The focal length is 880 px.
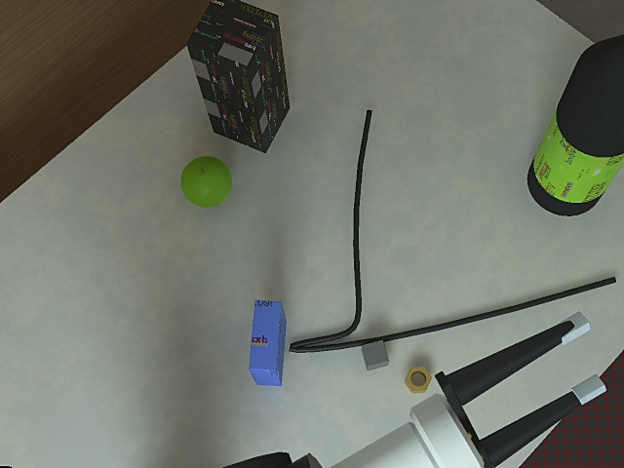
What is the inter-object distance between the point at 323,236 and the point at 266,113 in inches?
6.13

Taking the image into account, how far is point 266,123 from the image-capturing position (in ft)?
3.321

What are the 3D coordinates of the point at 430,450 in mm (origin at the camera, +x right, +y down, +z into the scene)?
(77, 140, 566)

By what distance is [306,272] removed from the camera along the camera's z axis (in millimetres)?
1003

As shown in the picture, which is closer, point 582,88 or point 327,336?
point 582,88

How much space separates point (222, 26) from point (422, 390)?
0.435m

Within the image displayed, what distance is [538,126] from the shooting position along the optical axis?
105.8cm

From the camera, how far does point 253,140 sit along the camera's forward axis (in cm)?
104.1

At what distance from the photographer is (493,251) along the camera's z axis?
100.4 centimetres

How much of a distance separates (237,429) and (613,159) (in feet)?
1.581

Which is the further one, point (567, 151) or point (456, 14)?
point (456, 14)

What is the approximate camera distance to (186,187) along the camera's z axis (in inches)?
39.31

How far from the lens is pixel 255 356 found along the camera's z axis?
889mm

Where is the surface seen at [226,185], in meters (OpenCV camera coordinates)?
(-0.098, -0.055, 1.003)

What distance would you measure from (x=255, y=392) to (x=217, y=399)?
0.042 meters

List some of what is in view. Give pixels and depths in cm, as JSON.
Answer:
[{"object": "cube", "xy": [374, 355], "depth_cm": 94.1}, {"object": "nut", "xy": [422, 372], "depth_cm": 94.6}, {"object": "box", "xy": [241, 71], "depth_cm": 89.2}]

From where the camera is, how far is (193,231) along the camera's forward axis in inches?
40.44
